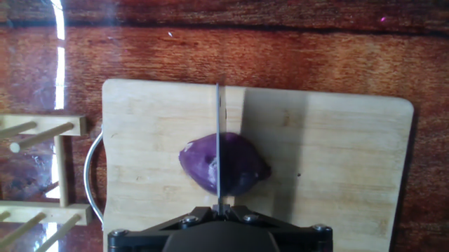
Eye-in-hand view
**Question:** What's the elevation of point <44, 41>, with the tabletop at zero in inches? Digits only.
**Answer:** 0.0

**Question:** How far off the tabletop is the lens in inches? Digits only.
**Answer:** 14.1

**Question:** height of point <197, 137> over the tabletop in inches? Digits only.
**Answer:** 0.6

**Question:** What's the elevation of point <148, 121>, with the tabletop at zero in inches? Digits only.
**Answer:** 0.6

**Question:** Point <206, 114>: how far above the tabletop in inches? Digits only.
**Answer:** 0.6

